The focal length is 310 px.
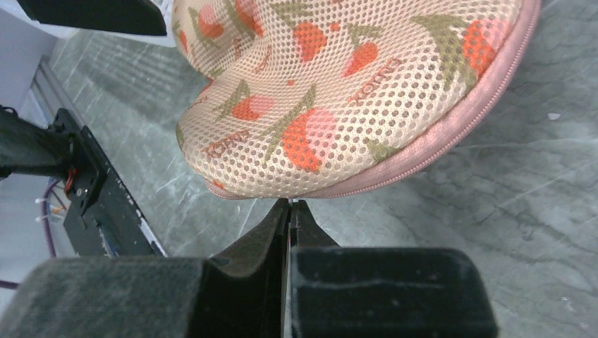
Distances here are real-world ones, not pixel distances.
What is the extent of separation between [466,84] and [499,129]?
0.263 feet

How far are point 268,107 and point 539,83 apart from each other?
137mm

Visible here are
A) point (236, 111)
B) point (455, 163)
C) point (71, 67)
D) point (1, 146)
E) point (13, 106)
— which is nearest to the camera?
point (236, 111)

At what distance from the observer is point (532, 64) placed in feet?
0.513

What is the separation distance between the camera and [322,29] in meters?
0.156

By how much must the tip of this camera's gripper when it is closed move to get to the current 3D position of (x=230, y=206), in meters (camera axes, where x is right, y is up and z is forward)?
(-0.057, -0.014, 0.110)

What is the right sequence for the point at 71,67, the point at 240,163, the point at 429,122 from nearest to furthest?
1. the point at 429,122
2. the point at 240,163
3. the point at 71,67

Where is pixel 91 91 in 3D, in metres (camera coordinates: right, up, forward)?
(-0.316, 0.113, 0.449)

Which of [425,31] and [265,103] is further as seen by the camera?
[265,103]

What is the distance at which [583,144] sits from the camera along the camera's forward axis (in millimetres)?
141

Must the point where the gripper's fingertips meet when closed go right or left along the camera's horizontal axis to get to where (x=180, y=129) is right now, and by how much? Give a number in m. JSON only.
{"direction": "left", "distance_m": 0.054}

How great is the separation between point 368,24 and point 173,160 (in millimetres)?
245

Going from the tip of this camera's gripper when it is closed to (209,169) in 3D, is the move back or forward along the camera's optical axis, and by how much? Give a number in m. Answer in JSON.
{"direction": "back", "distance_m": 0.022}

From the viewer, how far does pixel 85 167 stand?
0.399m

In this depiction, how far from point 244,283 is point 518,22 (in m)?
0.117

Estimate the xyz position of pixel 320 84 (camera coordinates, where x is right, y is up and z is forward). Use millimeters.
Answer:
(7, 38, 138)

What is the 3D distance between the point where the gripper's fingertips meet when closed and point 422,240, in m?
0.080

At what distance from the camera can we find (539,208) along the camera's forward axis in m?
0.146

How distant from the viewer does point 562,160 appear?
14.4 centimetres

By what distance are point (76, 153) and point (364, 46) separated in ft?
1.462

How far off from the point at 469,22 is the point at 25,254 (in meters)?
0.660

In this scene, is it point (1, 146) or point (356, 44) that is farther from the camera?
point (1, 146)

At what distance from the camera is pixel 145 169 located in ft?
1.111

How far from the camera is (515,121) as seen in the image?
15.7cm

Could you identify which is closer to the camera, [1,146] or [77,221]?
[1,146]

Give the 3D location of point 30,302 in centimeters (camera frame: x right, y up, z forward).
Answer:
(-2.7, -1.3, 3.0)

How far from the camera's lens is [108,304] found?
3.0cm
